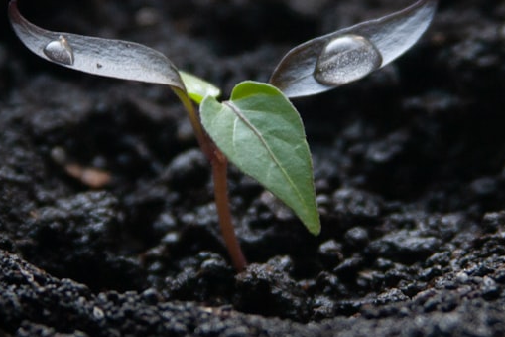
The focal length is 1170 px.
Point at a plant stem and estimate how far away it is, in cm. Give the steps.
Position in the image: (218, 184)
Opposite edges: (183, 90), (242, 271)
Size in pixels = sqrt((242 - 183)^2 + (271 - 90)^2) = 190 px
True size: about 1.3 cm
Depth = focal length * true size / size in pixels = 1170 * 1.3 / 190 = 8.0 cm
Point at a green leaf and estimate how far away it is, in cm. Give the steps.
Position in the image: (265, 143)
Opposite edges: (231, 93), (318, 233)
Size in pixels = sqrt((318 - 231)^2 + (233 - 93)^2) = 165 px
True size: about 1.0 cm
Depth = focal length * true size / size in pixels = 1170 * 1.0 / 165 = 7.1 cm
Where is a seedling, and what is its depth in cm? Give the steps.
Position in the image: (250, 103)
Opposite edges: (21, 41), (402, 53)
Size in pixels = sqrt((402 - 21)^2 + (53 - 41)^2) = 381 px
True size: about 2.5 cm
Depth = focal length * true size / size in pixels = 1170 * 2.5 / 381 = 7.7 cm
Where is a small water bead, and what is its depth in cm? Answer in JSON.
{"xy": [346, 60], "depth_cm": 7.8}
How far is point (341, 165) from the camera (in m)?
0.09
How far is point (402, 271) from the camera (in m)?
0.08
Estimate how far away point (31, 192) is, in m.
0.09
